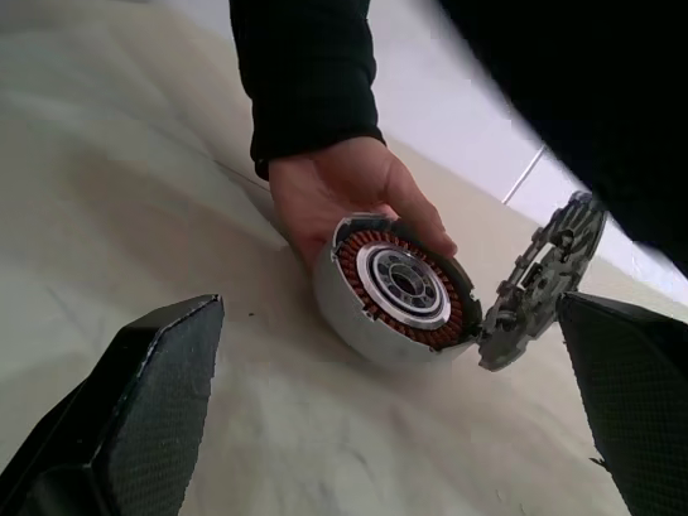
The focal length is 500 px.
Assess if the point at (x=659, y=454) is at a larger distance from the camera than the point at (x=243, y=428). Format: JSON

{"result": false}

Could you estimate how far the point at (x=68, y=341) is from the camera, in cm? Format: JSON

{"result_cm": 18.1}

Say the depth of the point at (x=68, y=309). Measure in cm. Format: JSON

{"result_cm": 19.3}

